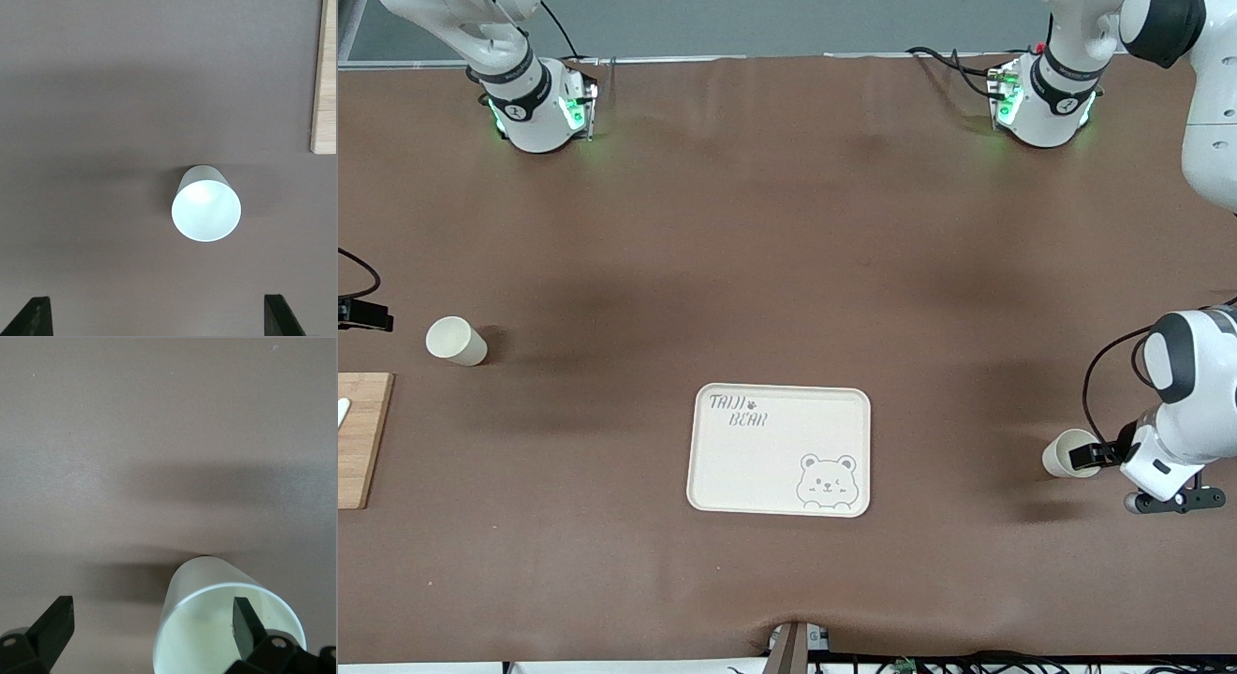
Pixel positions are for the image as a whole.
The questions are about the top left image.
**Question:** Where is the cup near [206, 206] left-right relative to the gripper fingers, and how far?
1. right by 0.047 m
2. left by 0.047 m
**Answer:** 1

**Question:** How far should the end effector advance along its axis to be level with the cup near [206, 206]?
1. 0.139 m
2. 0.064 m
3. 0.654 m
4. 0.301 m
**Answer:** 4

